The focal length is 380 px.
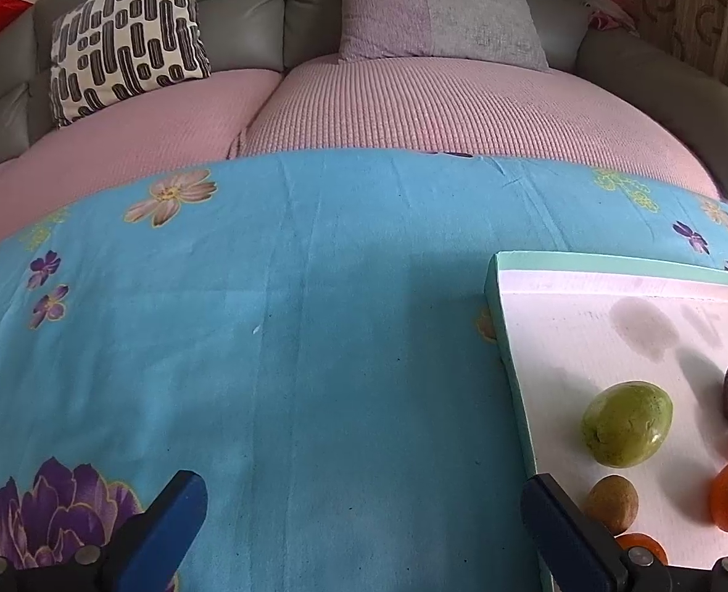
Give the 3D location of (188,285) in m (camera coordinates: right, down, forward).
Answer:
(-0.113, -0.010, 0.227)

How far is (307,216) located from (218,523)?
20.5 cm

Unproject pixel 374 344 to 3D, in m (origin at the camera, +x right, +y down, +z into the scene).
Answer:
(0.006, 0.025, 0.195)

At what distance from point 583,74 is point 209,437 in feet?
3.392

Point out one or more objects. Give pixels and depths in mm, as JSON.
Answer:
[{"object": "pink cover", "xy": [416, 107], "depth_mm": 418}, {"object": "tray", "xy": [601, 266], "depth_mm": 201}, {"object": "green fruit", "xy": [627, 423], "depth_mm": 121}, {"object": "blue floral tablecloth", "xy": [293, 329], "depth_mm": 202}]

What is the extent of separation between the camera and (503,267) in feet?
0.659

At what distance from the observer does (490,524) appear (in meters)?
0.130

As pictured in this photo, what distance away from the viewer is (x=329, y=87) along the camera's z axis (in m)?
0.482

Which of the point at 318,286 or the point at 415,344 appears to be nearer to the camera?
the point at 415,344

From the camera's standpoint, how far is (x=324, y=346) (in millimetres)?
195

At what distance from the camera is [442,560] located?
0.398 ft

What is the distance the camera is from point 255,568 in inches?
4.68

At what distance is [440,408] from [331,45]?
848mm

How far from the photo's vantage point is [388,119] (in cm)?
40.3

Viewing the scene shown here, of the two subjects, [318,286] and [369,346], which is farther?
[318,286]

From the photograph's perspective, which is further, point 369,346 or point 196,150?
point 196,150

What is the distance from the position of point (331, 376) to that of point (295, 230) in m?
0.117

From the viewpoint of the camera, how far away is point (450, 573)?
117 millimetres
